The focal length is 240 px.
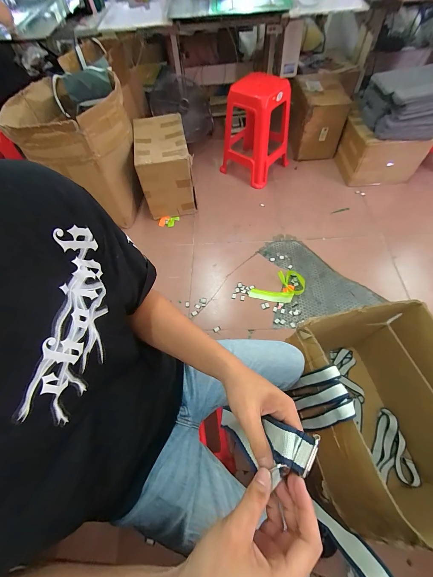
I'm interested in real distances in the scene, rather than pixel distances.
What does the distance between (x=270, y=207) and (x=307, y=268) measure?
1.716 ft

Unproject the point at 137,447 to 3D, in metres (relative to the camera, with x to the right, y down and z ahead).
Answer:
(-0.136, 0.274, 0.413)

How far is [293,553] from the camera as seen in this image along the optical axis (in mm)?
224

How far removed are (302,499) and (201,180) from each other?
1.86 meters

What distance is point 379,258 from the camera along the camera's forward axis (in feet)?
4.57

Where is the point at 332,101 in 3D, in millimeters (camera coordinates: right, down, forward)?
(823, -1329, 1703)

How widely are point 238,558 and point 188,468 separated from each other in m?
0.25

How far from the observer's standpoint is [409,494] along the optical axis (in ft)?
2.71

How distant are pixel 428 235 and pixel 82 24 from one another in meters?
2.70

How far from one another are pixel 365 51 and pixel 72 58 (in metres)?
2.22

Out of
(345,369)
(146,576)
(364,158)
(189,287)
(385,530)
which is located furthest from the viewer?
(364,158)

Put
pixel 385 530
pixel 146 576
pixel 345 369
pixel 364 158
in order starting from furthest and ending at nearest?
pixel 364 158 > pixel 345 369 > pixel 385 530 > pixel 146 576

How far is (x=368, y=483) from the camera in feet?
1.90

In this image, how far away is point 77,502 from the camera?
1.000ft

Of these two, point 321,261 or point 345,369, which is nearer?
point 345,369

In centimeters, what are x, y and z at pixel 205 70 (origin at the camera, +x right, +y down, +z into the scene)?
(-10.4, -200.7, 220.9)

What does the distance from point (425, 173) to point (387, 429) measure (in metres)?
1.85

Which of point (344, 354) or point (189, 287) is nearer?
point (344, 354)

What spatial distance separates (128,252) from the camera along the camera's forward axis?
378 mm

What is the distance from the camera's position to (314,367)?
2.359 ft

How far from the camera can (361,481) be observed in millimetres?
600

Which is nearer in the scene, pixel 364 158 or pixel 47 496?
pixel 47 496

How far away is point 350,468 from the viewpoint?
63.5cm
